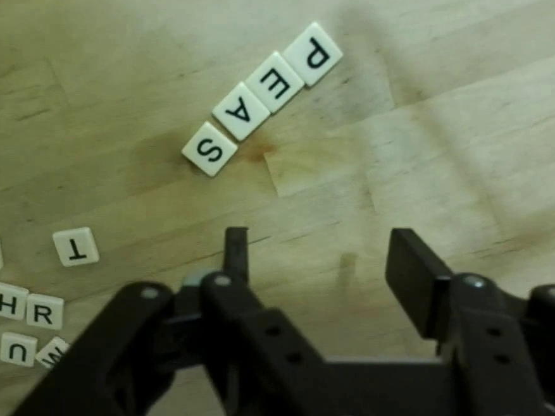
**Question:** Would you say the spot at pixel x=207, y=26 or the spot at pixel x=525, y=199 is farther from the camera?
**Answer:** spot at pixel x=525, y=199

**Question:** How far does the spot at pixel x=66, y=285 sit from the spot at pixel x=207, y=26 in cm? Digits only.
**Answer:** 14.8

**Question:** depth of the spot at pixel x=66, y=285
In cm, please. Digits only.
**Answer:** 23.3

